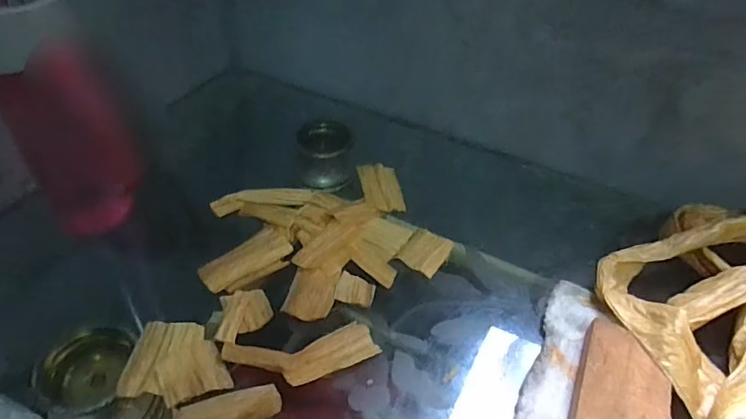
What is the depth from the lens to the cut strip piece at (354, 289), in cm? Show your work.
Opposite edges: (337, 284), (373, 298)
Actual size across the line of sight: about 3.3 cm
Size in the image = sqrt((373 - 337)^2 + (298 - 284)^2) = 39 px
Focal length: about 490 px
Distance = focal length * actual size / size in the image = 490 * 3.3 / 39 = 41.5 cm
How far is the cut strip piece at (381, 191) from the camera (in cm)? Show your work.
Opposite edges: (376, 163), (388, 212)
Actual size across the line of sight: about 5.2 cm
Size in the image = sqrt((388 - 376)^2 + (212 - 163)^2) = 50 px
Distance = focal length * actual size / size in the image = 490 * 5.2 / 50 = 51.0 cm
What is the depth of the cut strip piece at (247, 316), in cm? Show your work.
Opposite edges: (222, 314), (273, 314)
Actual size across the line of sight: about 4.0 cm
Size in the image = 273 - 222 = 51 px
Distance = focal length * actual size / size in the image = 490 * 4.0 / 51 = 38.4 cm
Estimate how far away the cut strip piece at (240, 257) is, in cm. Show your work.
Opposite edges: (204, 285), (287, 234)
Actual size across the line of sight: about 8.5 cm
Size in the image = sqrt((287 - 204)^2 + (285 - 234)^2) = 97 px
Distance = focal length * actual size / size in the image = 490 * 8.5 / 97 = 42.9 cm
